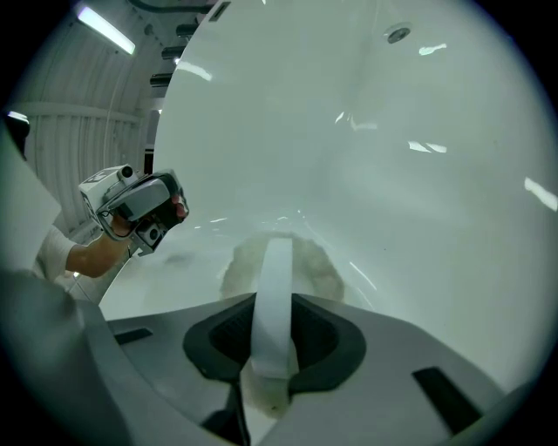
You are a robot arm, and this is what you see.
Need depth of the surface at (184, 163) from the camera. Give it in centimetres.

27.9 centimetres

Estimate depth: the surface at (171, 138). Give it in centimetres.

24.0 centimetres

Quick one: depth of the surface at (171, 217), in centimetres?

18.2 centimetres

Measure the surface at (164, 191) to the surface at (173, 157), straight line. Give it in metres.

0.261 metres

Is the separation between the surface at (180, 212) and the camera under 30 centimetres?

yes

